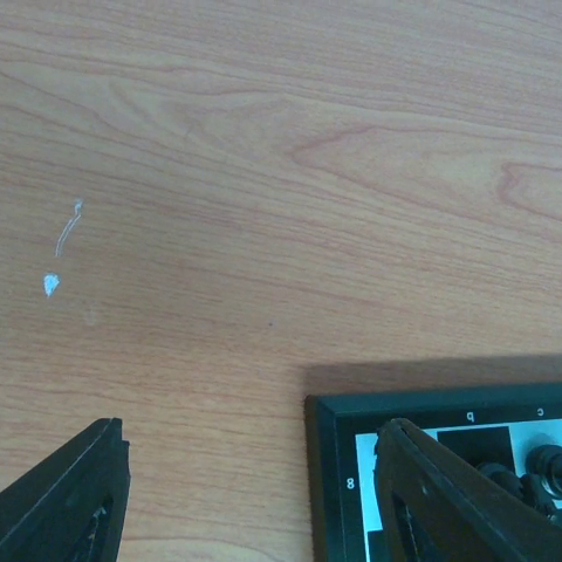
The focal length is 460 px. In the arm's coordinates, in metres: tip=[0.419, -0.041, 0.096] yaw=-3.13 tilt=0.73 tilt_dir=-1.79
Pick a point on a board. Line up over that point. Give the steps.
Board: at (497, 424)
Going straight down, the gripper lands at: (209, 431)
Gap right in the picture ≈ 0.110 m
Gap up in the picture ≈ 0.002 m
Picture right, in the arm's axes = (cos(yaw), sin(yaw)) = (cos(-3.13), sin(-3.13)) = (-1.000, -0.012)
Picture up, in the arm's axes = (-sin(yaw), cos(yaw)) = (0.012, -1.000)
Move = gap right × picture right + gap up × picture up = 0.110 × (-1.000, -0.012) + 0.002 × (0.012, -1.000) = (-0.110, -0.003) m
Goal = tip + move = (0.419, -0.041) + (-0.110, -0.003) = (0.309, -0.044) m
Distance to move = √((-0.110)² + (-0.003)²) = 0.110 m
Lined up before moving (within 0.02 m)? 0.110 ≥ 0.02, so no
